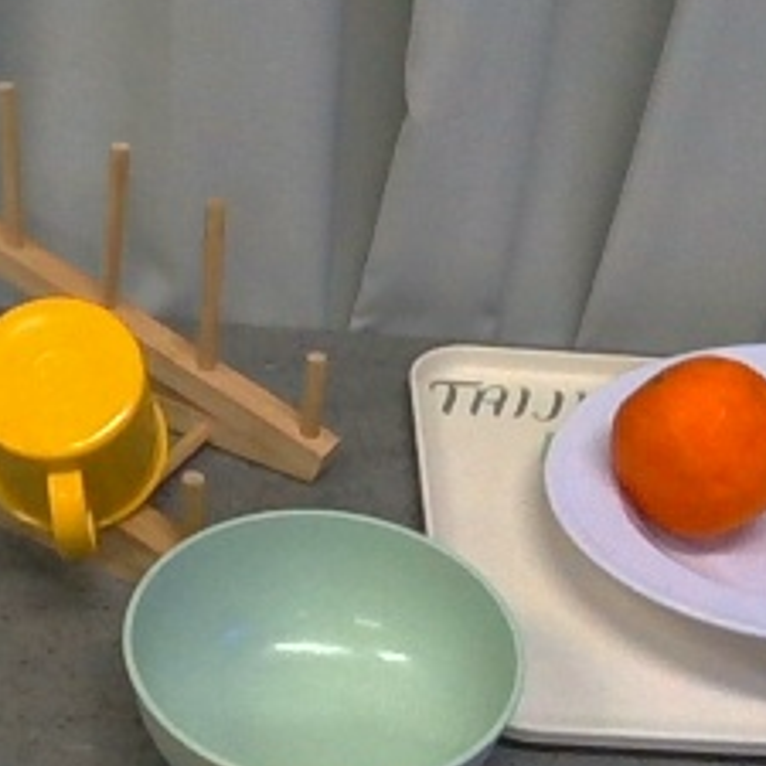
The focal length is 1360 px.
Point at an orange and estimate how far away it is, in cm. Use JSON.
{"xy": [709, 464], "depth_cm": 55.7}
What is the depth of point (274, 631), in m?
0.516
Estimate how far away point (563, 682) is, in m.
0.531
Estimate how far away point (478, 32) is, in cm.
65.0
